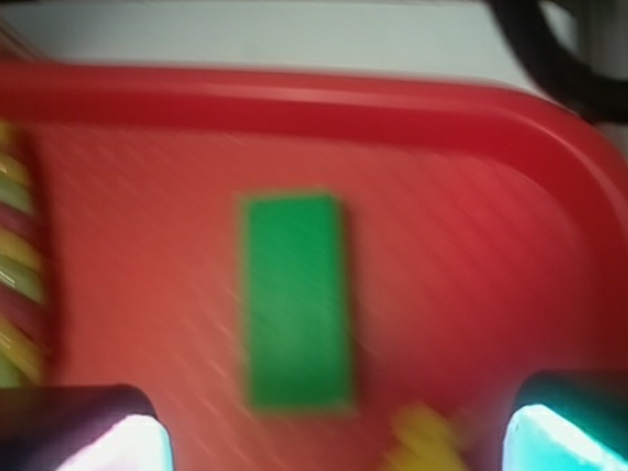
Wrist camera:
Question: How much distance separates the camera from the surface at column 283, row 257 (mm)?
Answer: Around 134 millimetres.

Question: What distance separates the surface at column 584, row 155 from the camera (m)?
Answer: I'd say 0.130 metres.

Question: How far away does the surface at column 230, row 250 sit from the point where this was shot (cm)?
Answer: I'd say 15.2 centimetres.

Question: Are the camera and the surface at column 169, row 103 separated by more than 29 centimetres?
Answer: No.

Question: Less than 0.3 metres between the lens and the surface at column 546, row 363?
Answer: Yes.

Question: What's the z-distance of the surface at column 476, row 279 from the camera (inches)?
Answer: About 5.5 inches from the camera.

